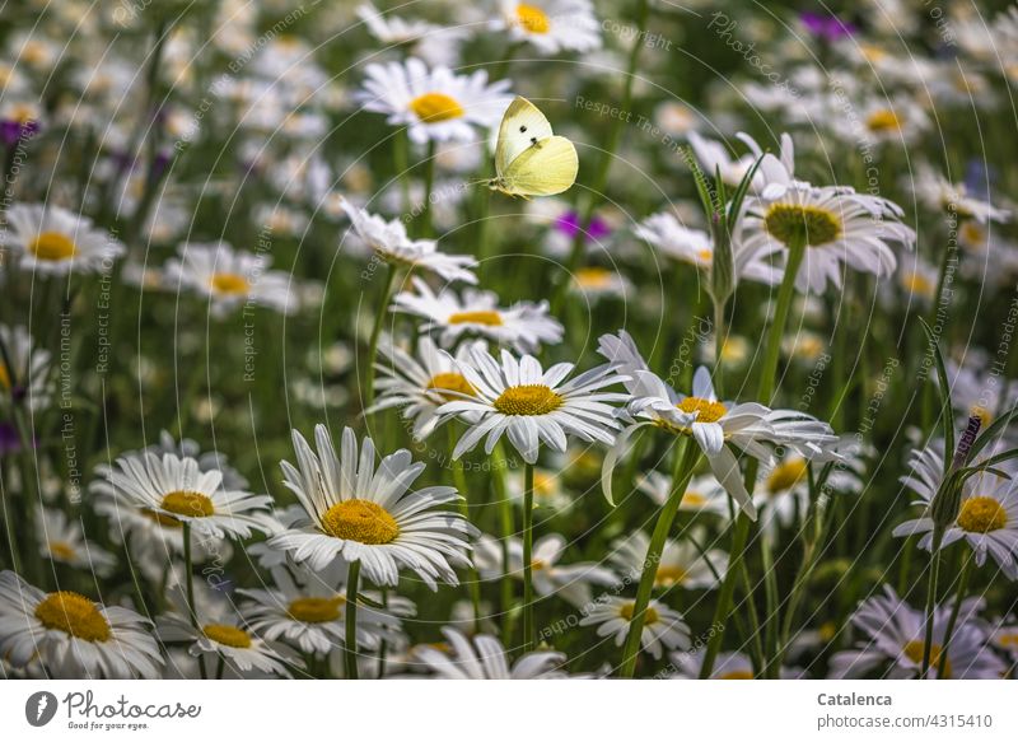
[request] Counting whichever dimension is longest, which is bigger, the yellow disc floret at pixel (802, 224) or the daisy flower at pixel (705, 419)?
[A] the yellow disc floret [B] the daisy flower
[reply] B
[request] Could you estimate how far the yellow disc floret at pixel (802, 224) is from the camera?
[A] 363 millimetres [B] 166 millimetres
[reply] A
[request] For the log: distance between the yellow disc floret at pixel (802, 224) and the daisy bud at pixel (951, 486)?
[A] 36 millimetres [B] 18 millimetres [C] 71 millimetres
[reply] C
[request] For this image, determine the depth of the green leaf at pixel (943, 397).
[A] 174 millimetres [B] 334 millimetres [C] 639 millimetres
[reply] B
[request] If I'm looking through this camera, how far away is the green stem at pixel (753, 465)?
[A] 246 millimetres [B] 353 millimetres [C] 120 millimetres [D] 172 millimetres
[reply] B
